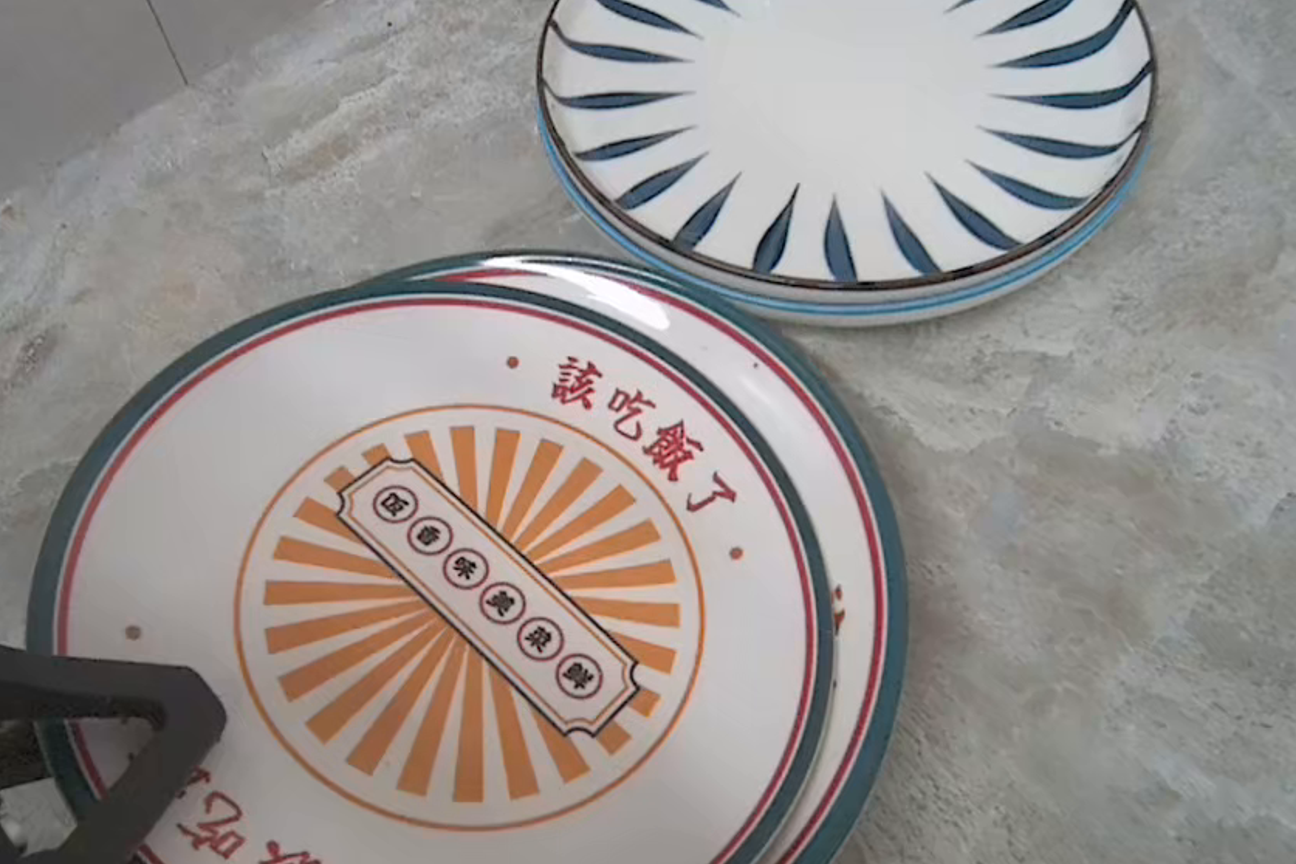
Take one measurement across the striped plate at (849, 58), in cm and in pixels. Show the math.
Actual span ≈ 20.2 cm
Opposite edges: (539, 92), (1154, 92)
Apparent span = 1154 − 539 = 615 px
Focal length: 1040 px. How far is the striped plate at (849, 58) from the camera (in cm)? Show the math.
Distance = focal length × actual span ÷ apparent span = 1040 × 20.2 ÷ 615 = 34.2 cm
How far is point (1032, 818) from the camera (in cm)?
25.3
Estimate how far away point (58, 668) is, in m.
0.198
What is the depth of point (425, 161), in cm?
38.2
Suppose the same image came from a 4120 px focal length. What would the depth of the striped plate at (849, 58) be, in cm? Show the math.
Distance = focal length × actual span ÷ apparent span = 4120 × 20.2 ÷ 615 = 135.3 cm
